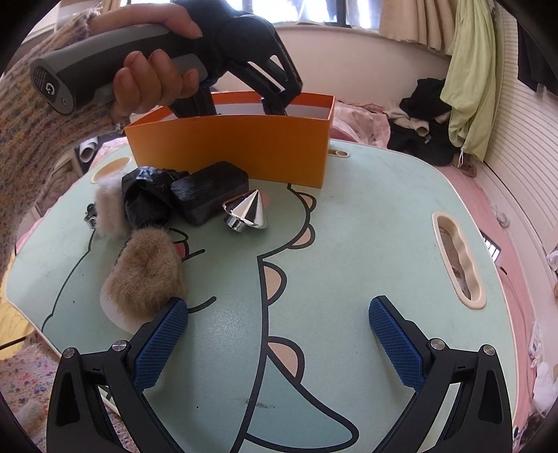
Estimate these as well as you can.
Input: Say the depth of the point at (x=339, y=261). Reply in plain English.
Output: From where the picture was taken, the point at (x=339, y=261) is about 13.8 centimeters away.
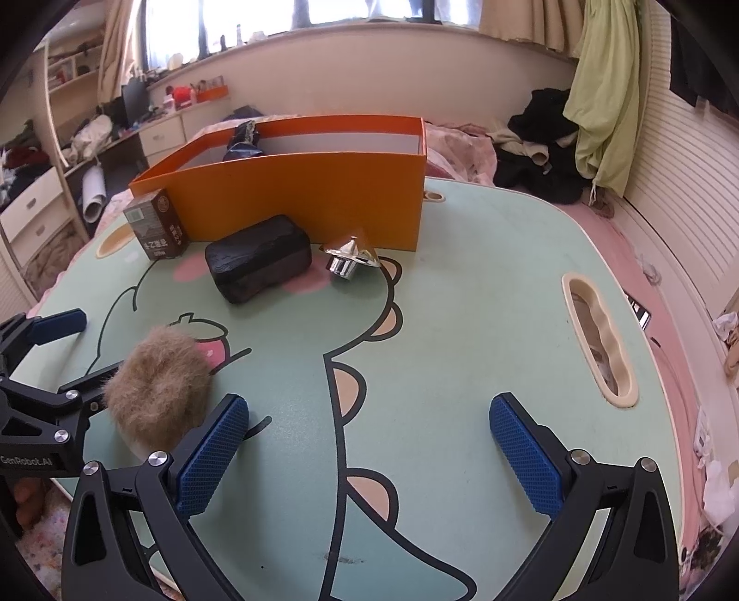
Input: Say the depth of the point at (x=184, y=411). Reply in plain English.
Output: From where the picture was taken, the point at (x=184, y=411) is about 9.4 centimeters away.
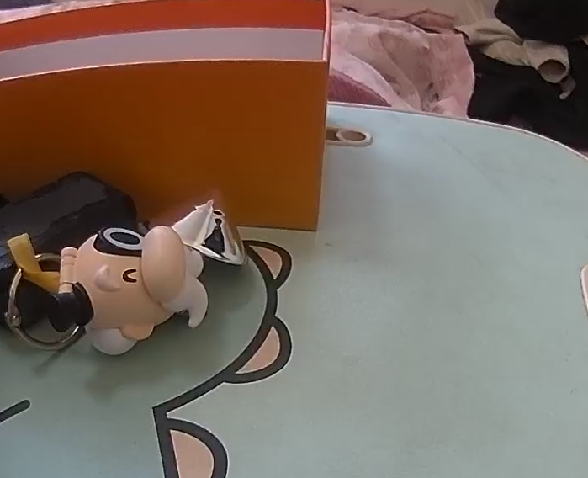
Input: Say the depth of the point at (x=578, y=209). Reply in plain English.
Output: From where the picture was taken, the point at (x=578, y=209) is about 23.7 centimeters away.
